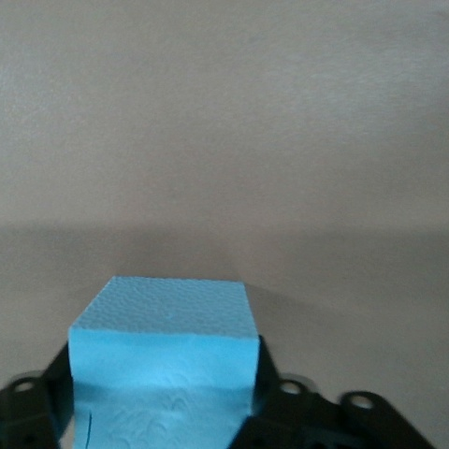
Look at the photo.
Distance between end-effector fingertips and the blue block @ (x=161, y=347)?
around 2.2 inches
